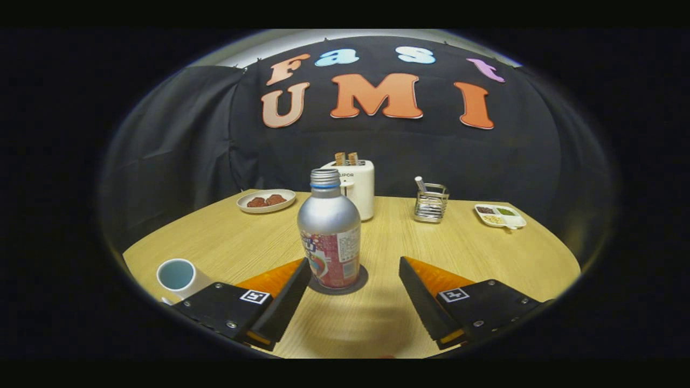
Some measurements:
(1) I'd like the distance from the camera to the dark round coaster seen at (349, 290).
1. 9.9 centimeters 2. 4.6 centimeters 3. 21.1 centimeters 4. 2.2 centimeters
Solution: 3.
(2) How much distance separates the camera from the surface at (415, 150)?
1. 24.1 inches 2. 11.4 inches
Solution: 1.
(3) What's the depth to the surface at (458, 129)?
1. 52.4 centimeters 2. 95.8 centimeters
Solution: 1.
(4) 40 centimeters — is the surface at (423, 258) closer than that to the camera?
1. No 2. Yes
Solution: 2.
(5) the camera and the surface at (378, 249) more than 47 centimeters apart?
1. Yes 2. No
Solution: 2.
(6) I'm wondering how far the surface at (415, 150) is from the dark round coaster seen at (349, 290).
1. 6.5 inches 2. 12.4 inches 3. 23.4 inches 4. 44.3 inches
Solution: 3.
